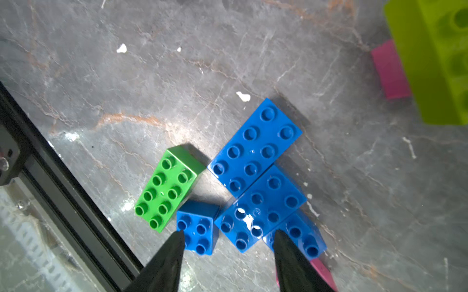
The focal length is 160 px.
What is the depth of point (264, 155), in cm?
11.0
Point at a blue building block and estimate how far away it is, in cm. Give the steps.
Position in the image: (255, 156)
Edge pixels: (220, 181), (285, 114)
Apparent size = sqrt((285 - 220)**2 + (181 - 114)**2) = 93 px
True size ~ 6.4 cm
Depth = focal length * true size / apparent size = 160 * 6.4 / 93 = 11.0 cm
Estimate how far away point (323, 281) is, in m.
0.062
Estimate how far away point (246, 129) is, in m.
0.109
